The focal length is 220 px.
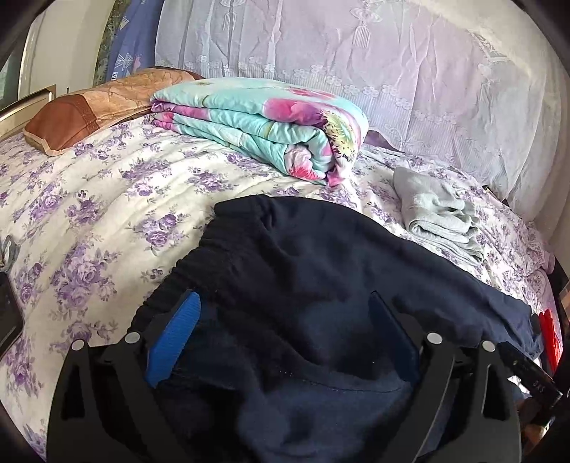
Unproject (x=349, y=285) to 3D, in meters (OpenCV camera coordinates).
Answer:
(0.055, 0.043, 0.174)

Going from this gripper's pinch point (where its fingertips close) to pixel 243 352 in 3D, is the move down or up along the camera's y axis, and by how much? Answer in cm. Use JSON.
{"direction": "down", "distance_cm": 3.1}

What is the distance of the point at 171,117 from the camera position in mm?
358

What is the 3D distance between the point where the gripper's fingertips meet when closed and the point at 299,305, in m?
0.018

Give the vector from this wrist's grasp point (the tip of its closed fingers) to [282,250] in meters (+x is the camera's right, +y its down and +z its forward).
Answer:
(0.000, -0.022, 0.035)

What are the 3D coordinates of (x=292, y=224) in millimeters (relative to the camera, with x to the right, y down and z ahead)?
(8, -9, 193)

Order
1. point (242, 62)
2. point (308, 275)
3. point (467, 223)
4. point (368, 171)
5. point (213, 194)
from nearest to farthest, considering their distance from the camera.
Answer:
point (308, 275)
point (213, 194)
point (467, 223)
point (368, 171)
point (242, 62)

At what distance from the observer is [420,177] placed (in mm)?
395

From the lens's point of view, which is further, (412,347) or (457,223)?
(457,223)

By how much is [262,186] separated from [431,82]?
653 mm

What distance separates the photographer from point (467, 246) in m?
0.332

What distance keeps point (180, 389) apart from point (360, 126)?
558 millimetres

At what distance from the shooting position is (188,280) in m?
0.136

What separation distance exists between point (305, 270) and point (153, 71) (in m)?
0.743

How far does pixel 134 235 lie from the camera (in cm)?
16.8

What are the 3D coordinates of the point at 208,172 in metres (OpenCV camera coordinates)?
(-0.101, -0.083, 0.277)

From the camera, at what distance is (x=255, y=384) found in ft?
0.317

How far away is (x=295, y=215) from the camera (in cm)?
20.3

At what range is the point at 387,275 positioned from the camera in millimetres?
202

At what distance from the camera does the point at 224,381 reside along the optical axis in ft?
0.314

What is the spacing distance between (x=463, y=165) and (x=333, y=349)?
0.733 m

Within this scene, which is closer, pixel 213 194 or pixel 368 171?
pixel 213 194

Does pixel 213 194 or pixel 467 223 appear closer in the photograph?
pixel 213 194

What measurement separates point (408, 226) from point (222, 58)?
2.606ft

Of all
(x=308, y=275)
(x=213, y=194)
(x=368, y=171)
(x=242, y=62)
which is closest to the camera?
(x=308, y=275)

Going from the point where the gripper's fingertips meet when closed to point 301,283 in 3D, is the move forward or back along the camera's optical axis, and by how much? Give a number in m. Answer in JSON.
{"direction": "forward", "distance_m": 0.024}

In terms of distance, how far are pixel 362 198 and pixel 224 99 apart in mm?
296
